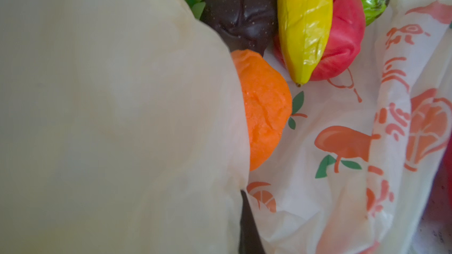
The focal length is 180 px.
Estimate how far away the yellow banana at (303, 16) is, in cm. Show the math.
Actual size ≈ 3.2 cm
Edges: (278, 16), (332, 16)
Size in pixels = 332 − 278 = 54 px
Depth = focal length × actual size ÷ size in pixels = 180 × 3.2 ÷ 54 = 10.7 cm
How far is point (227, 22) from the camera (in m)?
0.114
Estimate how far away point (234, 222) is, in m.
0.071
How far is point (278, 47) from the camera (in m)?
0.139
